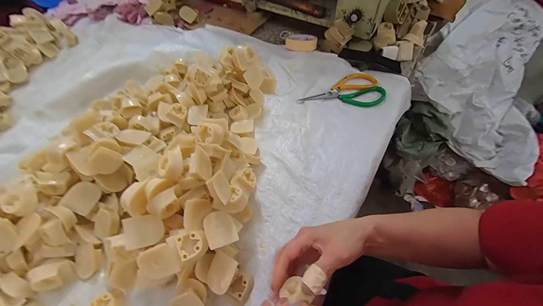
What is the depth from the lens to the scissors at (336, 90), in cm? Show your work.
Edge pixels: (298, 99), (378, 104)
Real size across the view ≈ 18.6 cm
Size in pixels = √((378 - 298)² + (104 - 99)²) = 80 px
Focal length ≈ 230 px
Distance = focal length × real size / size in pixels = 230 × 18.6 / 80 = 53.5 cm
